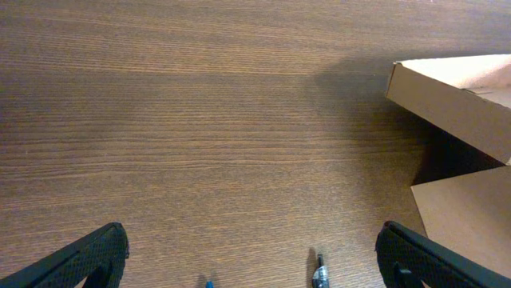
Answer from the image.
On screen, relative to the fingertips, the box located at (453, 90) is higher.
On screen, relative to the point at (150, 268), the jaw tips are higher.
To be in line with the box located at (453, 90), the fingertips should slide 7 inches to the right.
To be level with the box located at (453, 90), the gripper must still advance 6 inches.
